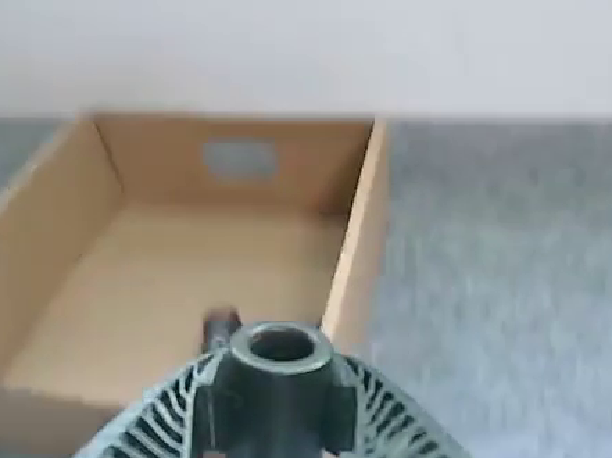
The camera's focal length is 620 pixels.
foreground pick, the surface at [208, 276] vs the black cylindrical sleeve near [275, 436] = black cylindrical sleeve near [275, 436]
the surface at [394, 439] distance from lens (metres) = 0.096
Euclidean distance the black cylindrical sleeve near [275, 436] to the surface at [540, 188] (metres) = 0.319
